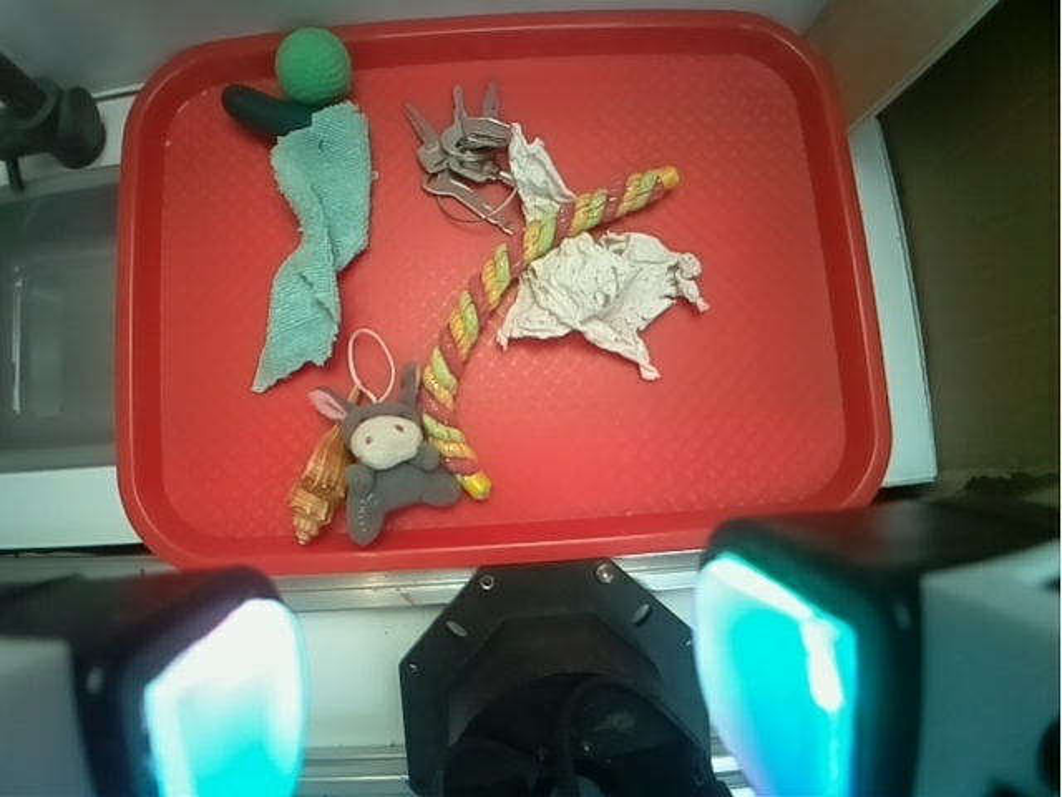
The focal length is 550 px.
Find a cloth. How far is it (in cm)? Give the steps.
Pixel: (314, 248)
Endpoints: (307, 363), (327, 106)
Size in pixels = √((327 - 307)² + (363 - 106)²) = 258 px
Physical size ≈ 14.1 cm
Distance = focal length · physical size / size in pixels = 550 · 14.1 / 258 = 30.1 cm
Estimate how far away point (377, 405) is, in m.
0.28
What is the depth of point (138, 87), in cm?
31.5
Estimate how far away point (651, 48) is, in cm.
30.7
